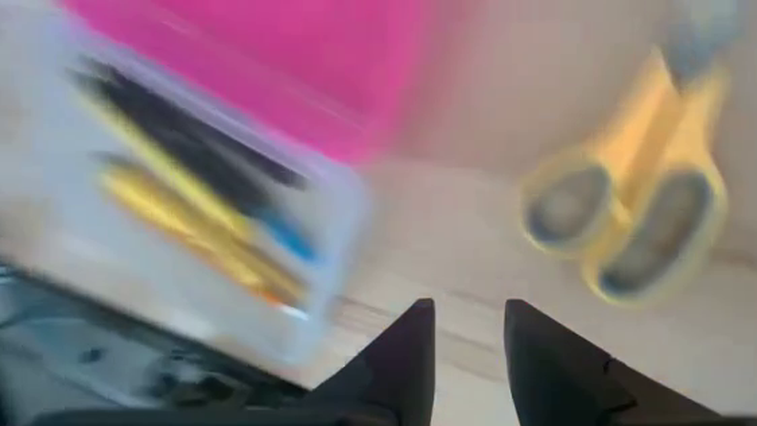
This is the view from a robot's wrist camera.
Looking down the gripper's axis, the fingertips are behind the yellow highlighter at (129, 184) by 204 millimeters.
Looking down the gripper's axis, the fingertips are behind the pink lid at (306, 61) by 145 millimeters.
Looking down the gripper's axis, the fingertips are behind the scissors at (624, 197) by 77 millimeters.
The pink lid at (306, 61) is positioned to the gripper's left.
The gripper's vertical error to the scissors at (624, 197), expressed in its own frame, is 10 millimeters up.
In the wrist view, the vertical jog that puts the tool tip in line with the pink lid at (306, 61) is 64 millimeters up.
Relative to my fingers, the yellow highlighter at (129, 184) is on my left.
